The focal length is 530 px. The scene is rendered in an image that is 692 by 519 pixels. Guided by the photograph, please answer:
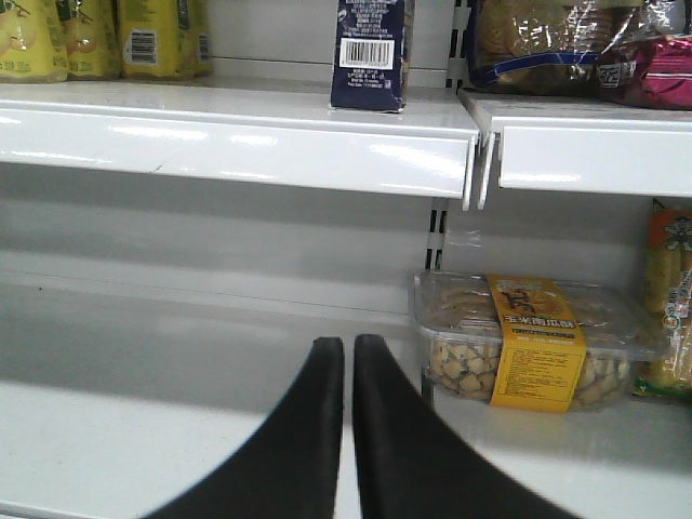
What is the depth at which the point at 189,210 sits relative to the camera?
67.9 centimetres

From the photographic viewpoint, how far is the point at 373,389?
3.62 inches

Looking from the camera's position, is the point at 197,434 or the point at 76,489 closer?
the point at 76,489

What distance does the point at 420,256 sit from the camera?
65.4 cm

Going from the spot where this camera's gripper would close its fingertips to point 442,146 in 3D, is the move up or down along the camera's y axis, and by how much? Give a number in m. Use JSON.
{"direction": "up", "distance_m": 0.076}

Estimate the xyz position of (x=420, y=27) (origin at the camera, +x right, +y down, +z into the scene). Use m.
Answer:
(0.078, -0.225, 0.571)

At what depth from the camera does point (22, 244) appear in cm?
73.7

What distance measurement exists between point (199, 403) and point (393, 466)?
1.648ft

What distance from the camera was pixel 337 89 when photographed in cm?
31.8

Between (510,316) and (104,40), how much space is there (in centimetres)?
44.2

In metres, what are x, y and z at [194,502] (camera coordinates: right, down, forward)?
(-0.017, 0.029, 0.061)

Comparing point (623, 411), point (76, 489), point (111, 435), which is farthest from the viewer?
point (623, 411)

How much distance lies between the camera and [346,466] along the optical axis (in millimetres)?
464

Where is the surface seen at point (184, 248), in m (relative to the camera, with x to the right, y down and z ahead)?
(-0.209, 0.010, 0.697)

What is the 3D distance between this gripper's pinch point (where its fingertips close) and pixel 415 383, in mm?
485

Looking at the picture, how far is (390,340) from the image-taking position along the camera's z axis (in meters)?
0.658

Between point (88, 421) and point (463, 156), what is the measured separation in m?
0.437

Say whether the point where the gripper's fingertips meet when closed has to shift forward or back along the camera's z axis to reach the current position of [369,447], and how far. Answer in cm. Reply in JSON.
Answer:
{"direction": "back", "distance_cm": 3.6}

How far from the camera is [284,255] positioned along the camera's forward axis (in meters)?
0.678

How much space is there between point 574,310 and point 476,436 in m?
0.163

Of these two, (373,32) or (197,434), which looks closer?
(373,32)

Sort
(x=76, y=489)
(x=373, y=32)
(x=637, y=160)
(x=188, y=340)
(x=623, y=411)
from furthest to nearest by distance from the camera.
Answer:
(x=188, y=340) > (x=623, y=411) > (x=76, y=489) > (x=373, y=32) > (x=637, y=160)

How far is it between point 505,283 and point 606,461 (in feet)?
0.643

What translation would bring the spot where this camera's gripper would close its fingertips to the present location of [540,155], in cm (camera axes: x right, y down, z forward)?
(8.8, -6.9, 12.4)

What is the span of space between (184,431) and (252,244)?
254 mm

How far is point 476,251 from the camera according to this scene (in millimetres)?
641

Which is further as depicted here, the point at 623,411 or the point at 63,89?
the point at 623,411
